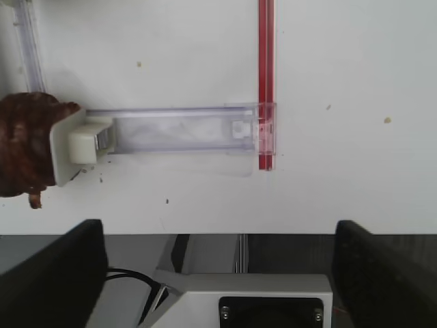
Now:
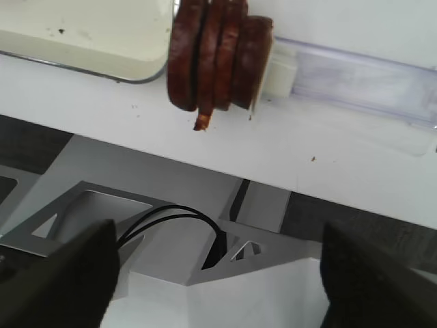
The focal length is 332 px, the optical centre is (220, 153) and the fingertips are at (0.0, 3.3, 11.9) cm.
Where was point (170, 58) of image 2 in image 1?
out of view
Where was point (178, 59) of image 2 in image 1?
out of view
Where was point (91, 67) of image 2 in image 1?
out of view
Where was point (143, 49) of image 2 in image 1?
out of view
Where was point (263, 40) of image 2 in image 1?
[45, 125]
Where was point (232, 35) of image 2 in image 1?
[20, 128]
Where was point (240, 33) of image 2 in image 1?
[26, 125]
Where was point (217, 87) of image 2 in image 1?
[23, 171]
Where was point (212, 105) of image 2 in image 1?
[32, 186]
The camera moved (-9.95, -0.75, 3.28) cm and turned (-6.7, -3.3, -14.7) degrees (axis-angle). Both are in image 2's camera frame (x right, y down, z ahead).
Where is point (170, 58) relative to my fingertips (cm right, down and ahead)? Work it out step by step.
In image 1: out of view, so can't triangulate
Depth ≈ 15.5 cm
Right of the camera = (x - centre x) · depth / focal length = (170 - 220) · 15.5 / 332 = -2.3 cm
Down from the camera = (y - centre y) · depth / focal length = (58 - 153) · 15.5 / 332 = -4.4 cm
From the fingertips = (right, down, depth) - fingertips = (-2.3, -4.4, 15.5) - (0.0, 3.3, 11.9) = (-2.3, -7.7, 3.6) cm
Between the fingers? no
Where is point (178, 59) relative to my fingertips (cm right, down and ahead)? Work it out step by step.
In image 1: out of view, so can't triangulate
Depth ≈ 15.5 cm
Right of the camera = (x - centre x) · depth / focal length = (178 - 220) · 15.5 / 332 = -2.0 cm
Down from the camera = (y - centre y) · depth / focal length = (59 - 153) · 15.5 / 332 = -4.4 cm
From the fingertips = (right, down, depth) - fingertips = (-2.0, -4.4, 15.5) - (0.0, 3.3, 11.9) = (-2.0, -7.7, 3.6) cm
Between the fingers? no
